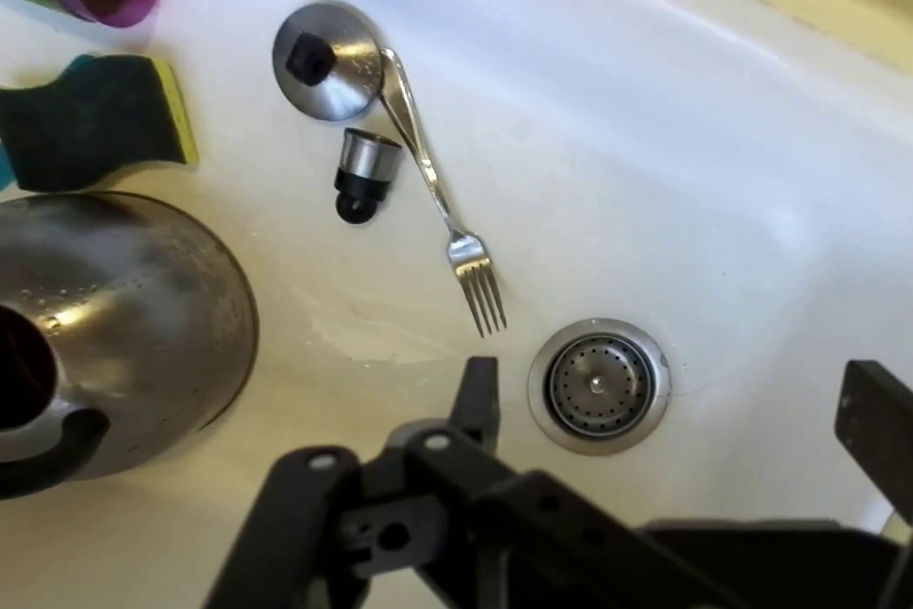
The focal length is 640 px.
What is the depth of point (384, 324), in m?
0.485
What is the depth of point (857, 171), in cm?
37.0
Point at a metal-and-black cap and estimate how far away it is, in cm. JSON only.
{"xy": [365, 173], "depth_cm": 42.9}
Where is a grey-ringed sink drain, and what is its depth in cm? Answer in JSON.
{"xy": [599, 447], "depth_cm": 50.9}
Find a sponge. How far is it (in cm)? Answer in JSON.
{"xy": [91, 121], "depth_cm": 42.1}
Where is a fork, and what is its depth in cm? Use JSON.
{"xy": [425, 173], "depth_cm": 45.2}
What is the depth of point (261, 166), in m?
0.453
